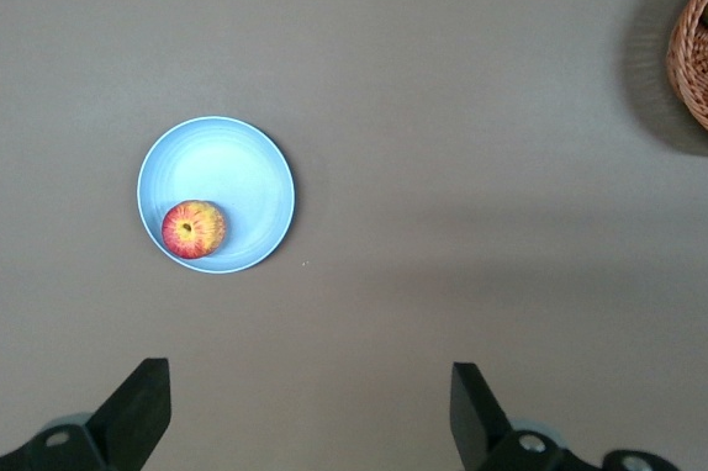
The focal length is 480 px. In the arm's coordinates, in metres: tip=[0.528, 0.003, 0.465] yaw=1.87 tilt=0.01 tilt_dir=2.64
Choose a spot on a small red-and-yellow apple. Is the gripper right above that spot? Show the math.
Small red-and-yellow apple: pixel (194, 225)
Going straight down, the gripper lands at: (332, 226)
Offset right in the picture ≈ -0.165 m
Offset up in the picture ≈ 0.012 m
Picture right, in the arm's axes = (cos(yaw), sin(yaw)) = (cos(1.87), sin(1.87)) = (-0.295, 0.956)
Picture up, in the arm's axes = (-sin(yaw), cos(yaw)) = (-0.956, -0.295)
Move = offset right × picture right + offset up × picture up = -0.165 × (-0.295, 0.956) + 0.012 × (-0.956, -0.295) = (0.037, -0.161) m
Goal = tip + move = (0.528, 0.003) + (0.037, -0.161) = (0.565, -0.158) m
Length of the move = √(0.037² + (-0.161)²) = 0.165 m
Lined up (within 0.02 m)? 0.165 ≥ 0.02, so no
